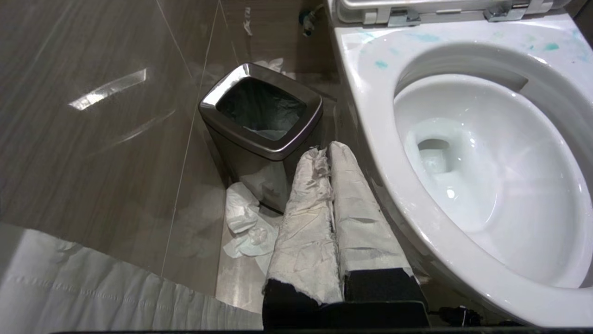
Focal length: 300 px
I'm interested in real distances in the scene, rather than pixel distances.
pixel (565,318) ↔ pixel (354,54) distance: 41.6 cm.
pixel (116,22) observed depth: 36.9 cm.
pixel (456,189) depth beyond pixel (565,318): 26.7 cm.
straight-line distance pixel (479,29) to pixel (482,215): 30.2 cm.
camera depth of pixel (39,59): 26.1 cm.
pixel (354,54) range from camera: 48.4 cm.
